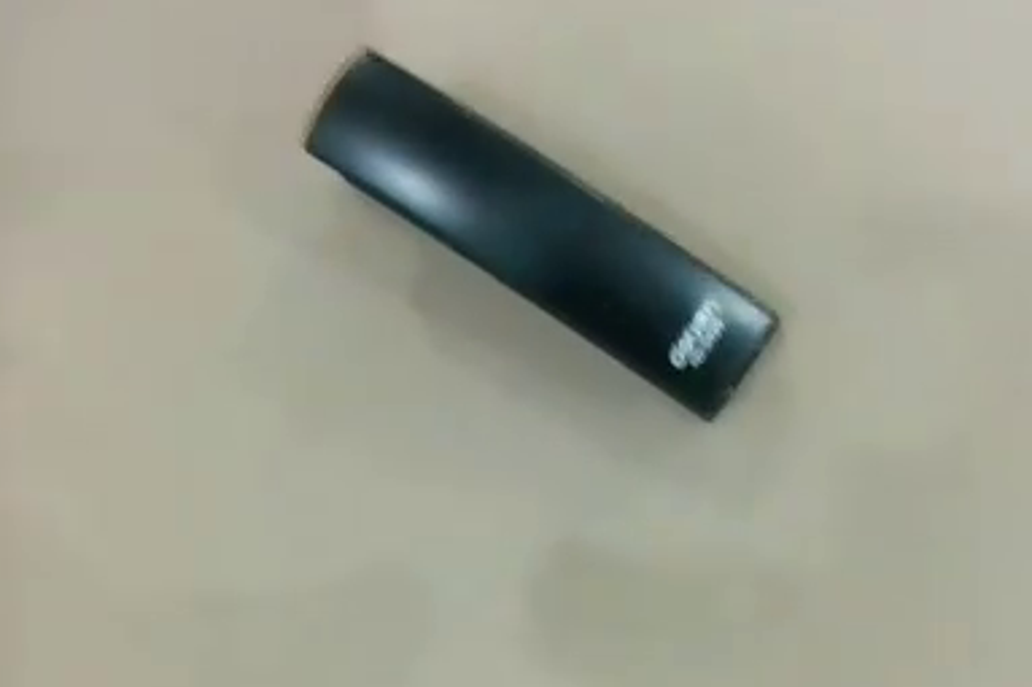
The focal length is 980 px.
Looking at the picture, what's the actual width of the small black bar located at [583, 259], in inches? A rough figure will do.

1 in

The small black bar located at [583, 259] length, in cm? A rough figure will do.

11 cm

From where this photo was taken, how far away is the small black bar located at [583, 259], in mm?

206 mm

